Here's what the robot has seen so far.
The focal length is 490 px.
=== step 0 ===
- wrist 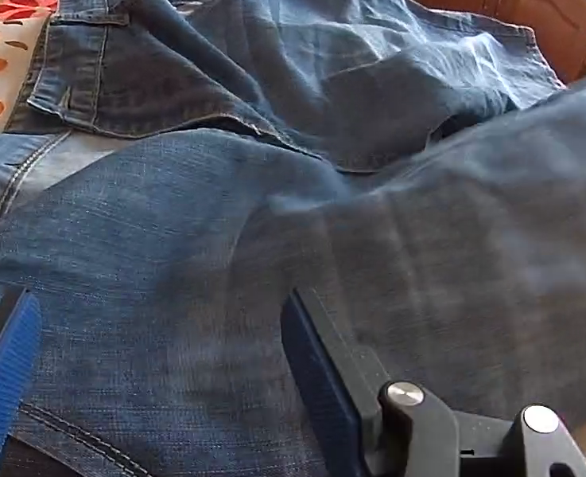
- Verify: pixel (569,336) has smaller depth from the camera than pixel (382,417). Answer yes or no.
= No
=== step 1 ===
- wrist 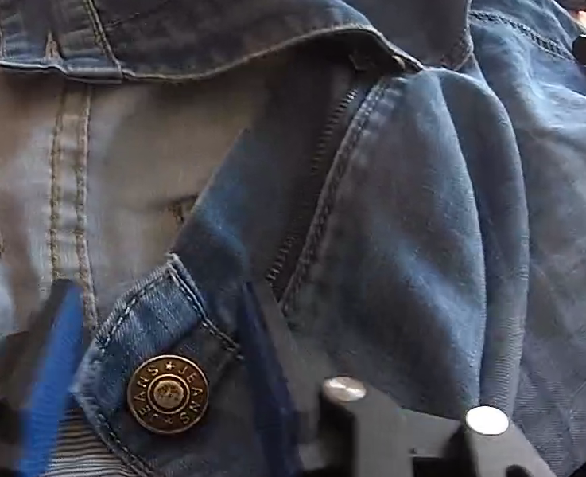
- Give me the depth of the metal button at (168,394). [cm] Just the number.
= 10.8
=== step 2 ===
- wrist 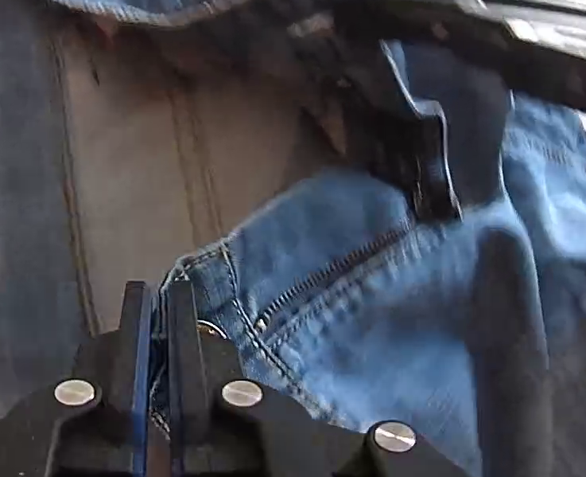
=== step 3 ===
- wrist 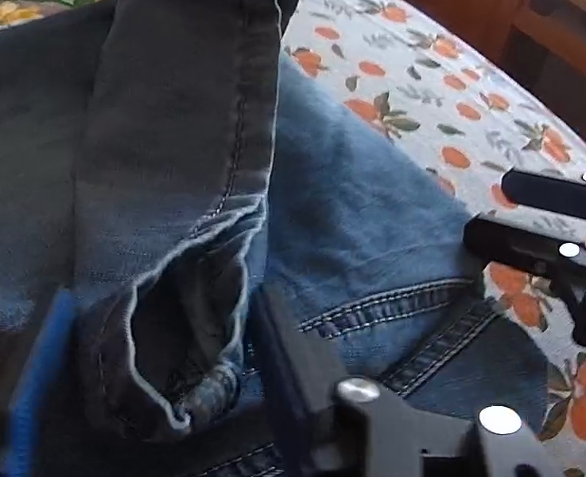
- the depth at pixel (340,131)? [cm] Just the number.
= 20.9
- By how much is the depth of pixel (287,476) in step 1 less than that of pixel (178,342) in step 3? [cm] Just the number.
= 5.5
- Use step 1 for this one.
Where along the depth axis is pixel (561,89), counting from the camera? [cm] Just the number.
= 21.5
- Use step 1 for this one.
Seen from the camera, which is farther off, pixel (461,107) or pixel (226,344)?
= pixel (461,107)
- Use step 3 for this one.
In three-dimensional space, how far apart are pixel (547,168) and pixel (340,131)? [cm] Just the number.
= 19.2
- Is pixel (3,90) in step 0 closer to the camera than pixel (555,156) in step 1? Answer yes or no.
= No
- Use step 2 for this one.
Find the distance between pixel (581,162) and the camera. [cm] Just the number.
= 30.1
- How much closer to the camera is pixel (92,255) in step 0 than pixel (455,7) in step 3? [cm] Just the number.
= 110.9
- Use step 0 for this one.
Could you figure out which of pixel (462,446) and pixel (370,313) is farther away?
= pixel (370,313)
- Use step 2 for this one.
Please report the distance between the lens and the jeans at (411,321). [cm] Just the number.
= 17.6
